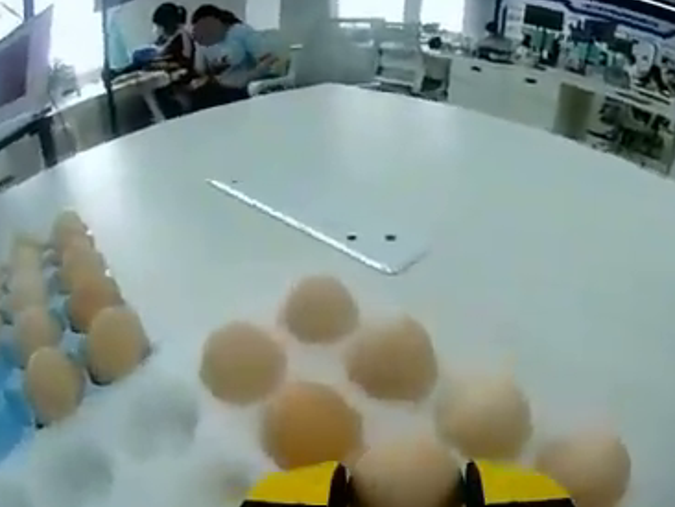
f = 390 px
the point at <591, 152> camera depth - 60.5 centimetres
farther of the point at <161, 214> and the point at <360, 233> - the point at <161, 214>
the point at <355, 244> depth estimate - 33.3 centimetres
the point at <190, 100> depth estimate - 216.5 centimetres
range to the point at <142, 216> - 40.0 centimetres
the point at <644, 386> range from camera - 18.4 centimetres
